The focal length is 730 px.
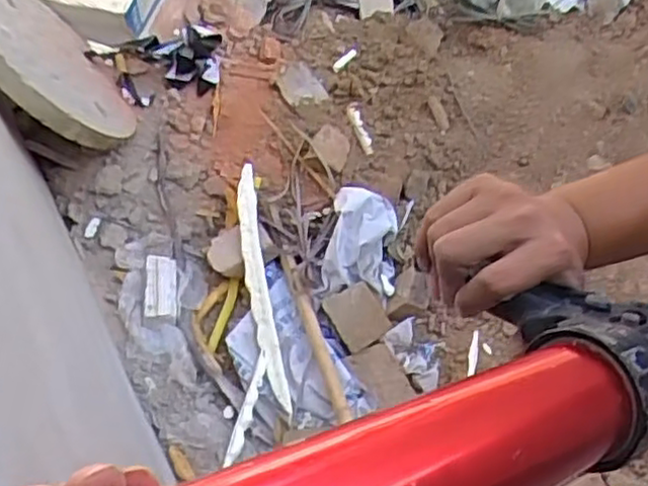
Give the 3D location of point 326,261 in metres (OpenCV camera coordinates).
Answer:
(0.006, 0.043, 1.658)

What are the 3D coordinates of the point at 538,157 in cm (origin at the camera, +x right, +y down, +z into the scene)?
(53.0, -21.2, 177.6)

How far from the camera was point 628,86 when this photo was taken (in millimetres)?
1906

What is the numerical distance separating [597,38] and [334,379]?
4.107ft

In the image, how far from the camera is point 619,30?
2.049 metres

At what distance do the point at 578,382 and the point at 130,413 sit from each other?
1.357 meters

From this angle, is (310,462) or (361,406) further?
(361,406)

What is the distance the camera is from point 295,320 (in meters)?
1.664

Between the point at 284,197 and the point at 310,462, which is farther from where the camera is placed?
the point at 284,197

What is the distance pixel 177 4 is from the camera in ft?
6.657

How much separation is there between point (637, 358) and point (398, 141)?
1.583 m

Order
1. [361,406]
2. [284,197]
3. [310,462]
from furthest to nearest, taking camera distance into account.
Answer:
[284,197] > [361,406] > [310,462]

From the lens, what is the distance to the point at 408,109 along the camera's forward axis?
190.7 cm

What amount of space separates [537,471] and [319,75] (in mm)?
1834

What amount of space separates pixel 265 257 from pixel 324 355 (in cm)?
27.0

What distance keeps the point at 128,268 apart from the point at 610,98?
1.306 m

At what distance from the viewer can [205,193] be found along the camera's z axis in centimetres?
186.4

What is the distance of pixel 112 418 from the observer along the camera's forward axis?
59.00 inches

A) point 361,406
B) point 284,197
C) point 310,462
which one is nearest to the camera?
point 310,462

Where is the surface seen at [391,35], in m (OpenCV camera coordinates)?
(0.194, -0.595, 2.083)

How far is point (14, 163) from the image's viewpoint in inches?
66.54

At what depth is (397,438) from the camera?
0.818ft

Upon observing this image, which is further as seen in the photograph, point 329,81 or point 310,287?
point 329,81
